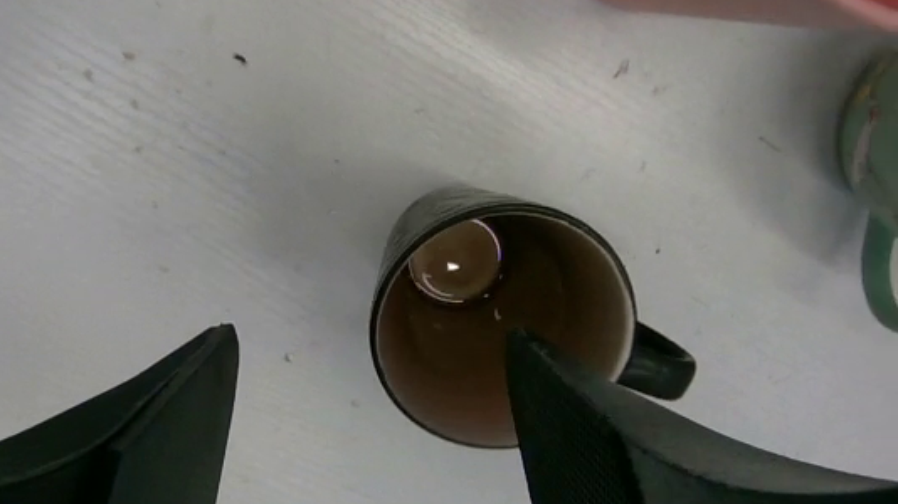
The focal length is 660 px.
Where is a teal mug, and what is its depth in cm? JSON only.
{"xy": [870, 116], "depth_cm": 21.2}
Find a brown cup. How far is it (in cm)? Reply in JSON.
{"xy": [481, 266], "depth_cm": 24.2}
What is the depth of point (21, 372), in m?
0.25
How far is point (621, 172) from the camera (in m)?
0.24
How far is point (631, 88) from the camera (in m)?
0.23
